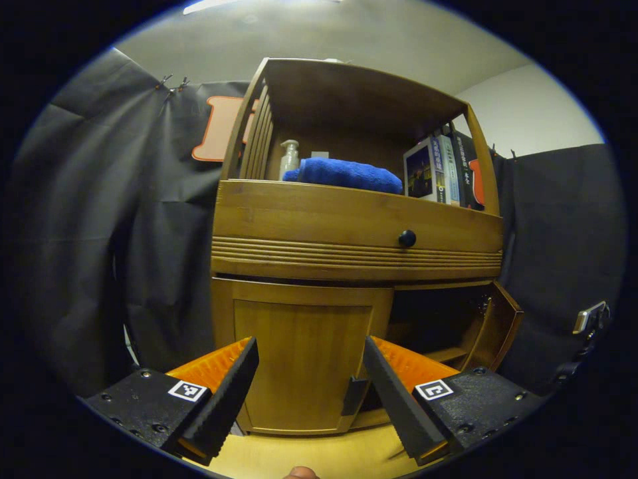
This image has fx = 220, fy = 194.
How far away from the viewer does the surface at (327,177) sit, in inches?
Around 12.0 inches

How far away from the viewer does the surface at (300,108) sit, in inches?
Around 20.6 inches

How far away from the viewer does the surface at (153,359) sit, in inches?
Around 16.3 inches

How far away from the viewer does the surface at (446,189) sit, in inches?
Around 17.1 inches

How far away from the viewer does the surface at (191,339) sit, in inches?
Around 20.5 inches

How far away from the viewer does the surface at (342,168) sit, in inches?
Around 12.2 inches

